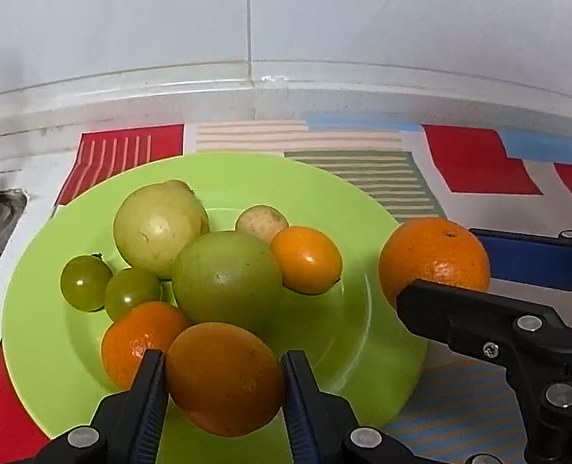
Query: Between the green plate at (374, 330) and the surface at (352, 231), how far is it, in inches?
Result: 2.7 inches
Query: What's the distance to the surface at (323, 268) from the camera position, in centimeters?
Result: 19.8 centimeters
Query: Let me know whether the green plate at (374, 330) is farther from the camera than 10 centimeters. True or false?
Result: true
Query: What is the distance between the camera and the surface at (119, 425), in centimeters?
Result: 7.7 centimeters
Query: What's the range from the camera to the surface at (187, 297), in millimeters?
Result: 164 millimeters
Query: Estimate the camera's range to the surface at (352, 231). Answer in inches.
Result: 9.4 inches
